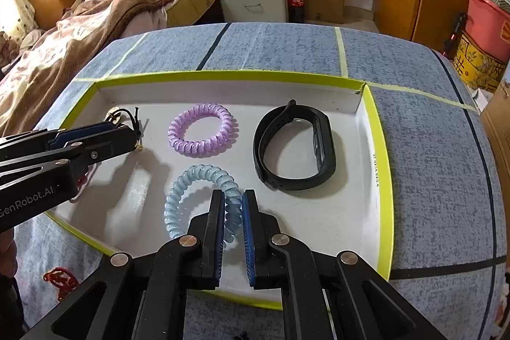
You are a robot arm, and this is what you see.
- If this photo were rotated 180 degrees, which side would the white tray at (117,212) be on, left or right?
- Right
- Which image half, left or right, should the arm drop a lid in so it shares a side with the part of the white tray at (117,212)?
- Left
